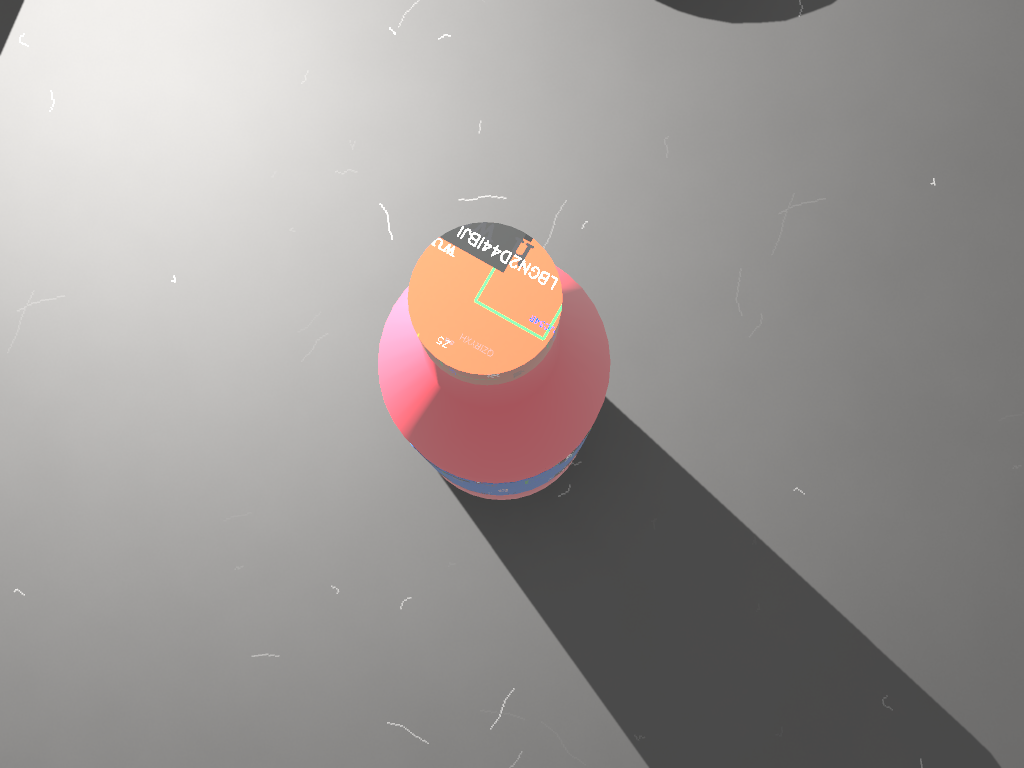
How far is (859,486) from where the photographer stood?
1.652 ft

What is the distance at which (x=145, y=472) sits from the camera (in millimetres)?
506

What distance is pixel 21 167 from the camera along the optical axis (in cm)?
51.9

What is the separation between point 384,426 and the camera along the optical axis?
1.664 feet

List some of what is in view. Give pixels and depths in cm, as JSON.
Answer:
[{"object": "bottle", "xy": [494, 362], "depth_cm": 27.6}]

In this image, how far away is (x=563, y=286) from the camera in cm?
35.7

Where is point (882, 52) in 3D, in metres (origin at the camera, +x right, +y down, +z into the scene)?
(0.135, -0.121, 0.522)

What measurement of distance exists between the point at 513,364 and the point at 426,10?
0.931ft

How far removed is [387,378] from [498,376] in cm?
8.7

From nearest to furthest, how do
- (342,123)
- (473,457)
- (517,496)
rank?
(473,457)
(517,496)
(342,123)

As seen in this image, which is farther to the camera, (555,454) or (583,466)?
(583,466)

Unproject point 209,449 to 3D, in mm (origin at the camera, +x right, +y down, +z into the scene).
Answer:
(-107, 23, 507)

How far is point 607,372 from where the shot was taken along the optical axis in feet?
1.207

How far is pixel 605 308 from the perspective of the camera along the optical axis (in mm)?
512

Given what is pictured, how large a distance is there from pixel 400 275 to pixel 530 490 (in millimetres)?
98

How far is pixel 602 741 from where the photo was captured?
1.620ft

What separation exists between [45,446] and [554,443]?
230mm

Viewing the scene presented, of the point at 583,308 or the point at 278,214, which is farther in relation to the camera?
the point at 278,214
